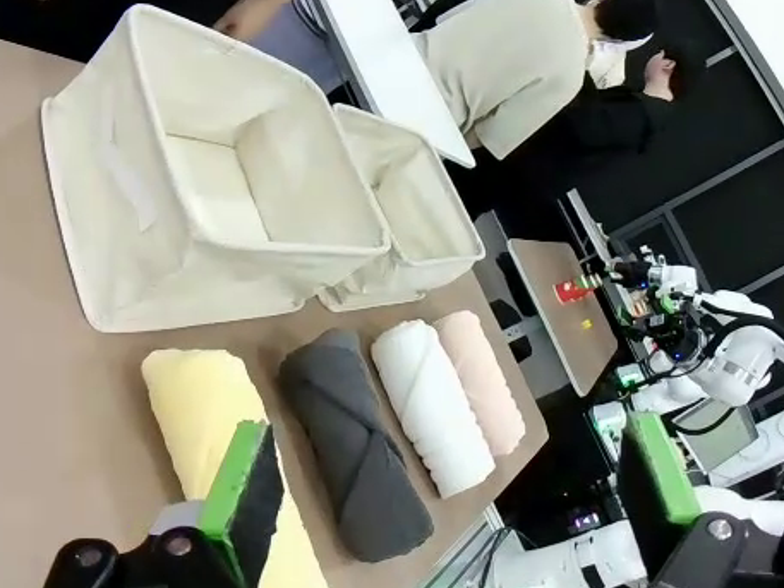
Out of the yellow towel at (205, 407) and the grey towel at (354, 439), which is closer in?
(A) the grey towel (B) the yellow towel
B
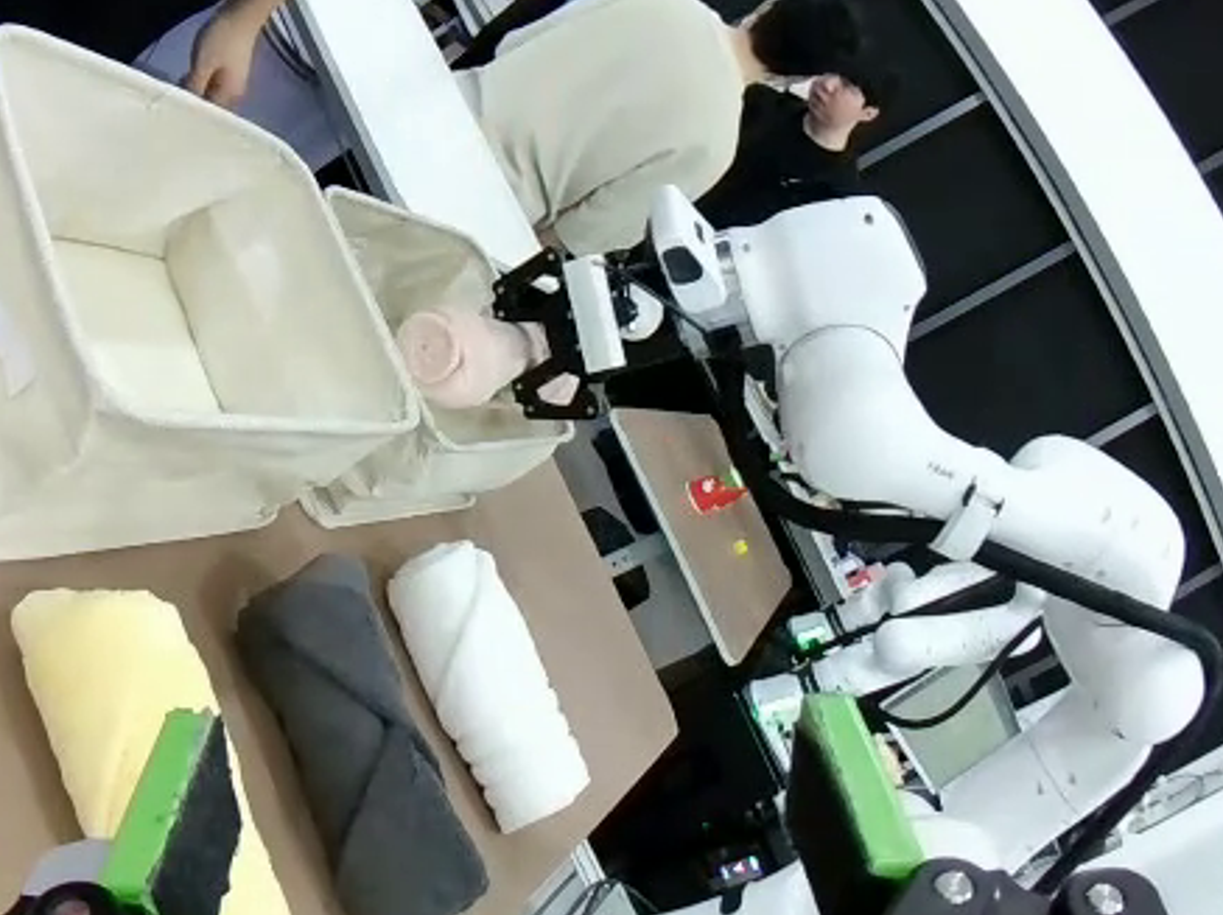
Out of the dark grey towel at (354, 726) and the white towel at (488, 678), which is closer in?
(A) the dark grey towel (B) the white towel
A
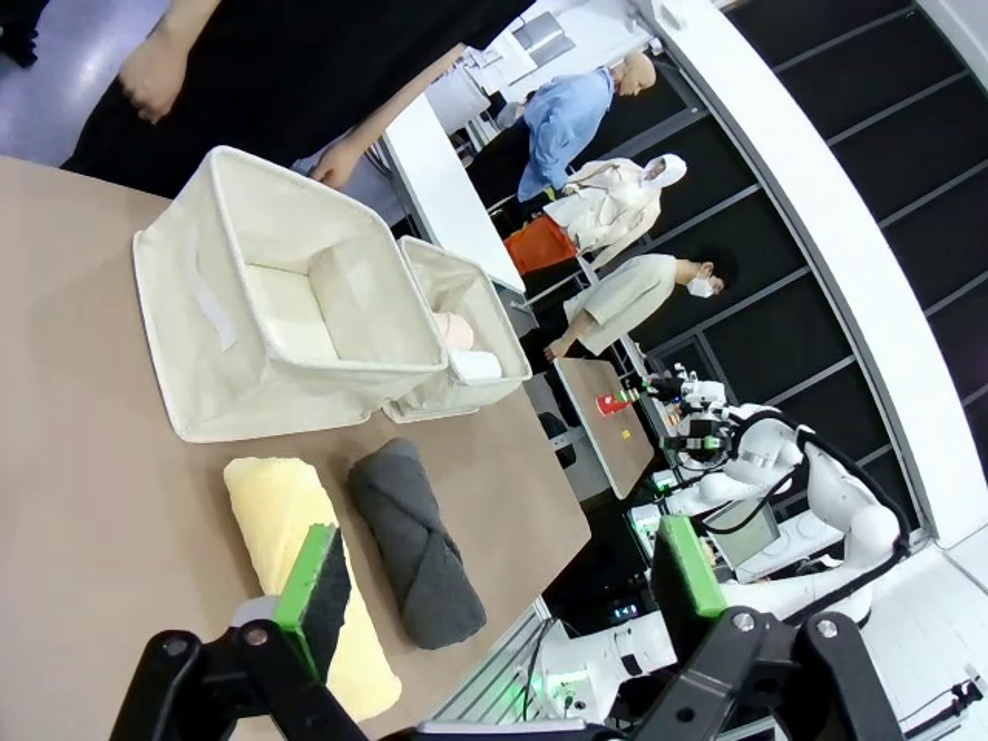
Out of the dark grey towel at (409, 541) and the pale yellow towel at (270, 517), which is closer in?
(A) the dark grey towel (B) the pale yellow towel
B
